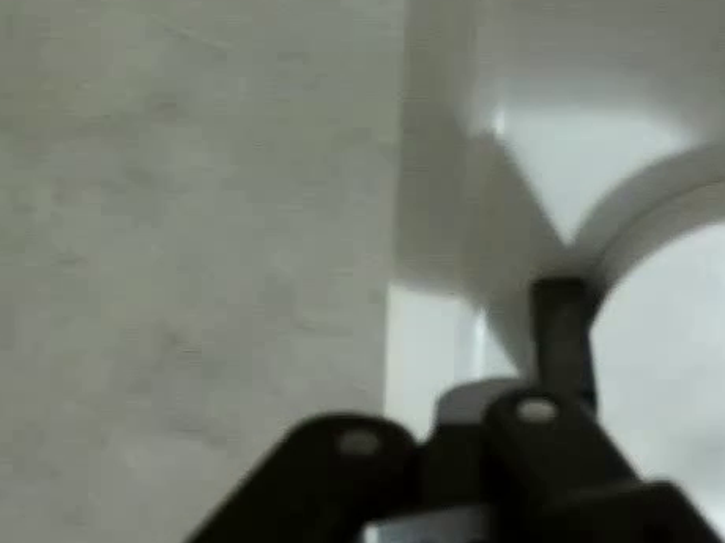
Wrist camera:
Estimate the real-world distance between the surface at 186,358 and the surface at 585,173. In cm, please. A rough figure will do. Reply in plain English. It comes to 30 centimeters.
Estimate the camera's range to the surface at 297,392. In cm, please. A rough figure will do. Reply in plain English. Close to 45 centimeters.
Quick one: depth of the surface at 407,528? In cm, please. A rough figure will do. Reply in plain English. 11 centimeters, roughly.
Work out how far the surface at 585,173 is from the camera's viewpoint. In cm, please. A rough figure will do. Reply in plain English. That's 17 centimeters.
